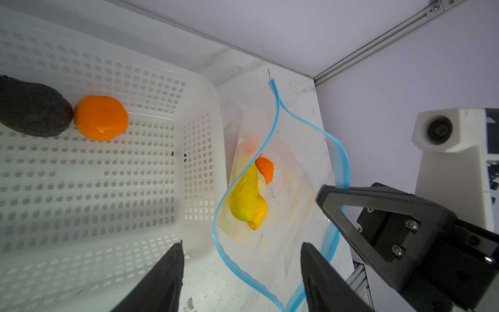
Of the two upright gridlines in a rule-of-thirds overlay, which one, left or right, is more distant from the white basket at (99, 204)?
right

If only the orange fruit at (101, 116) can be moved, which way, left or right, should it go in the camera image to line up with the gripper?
right

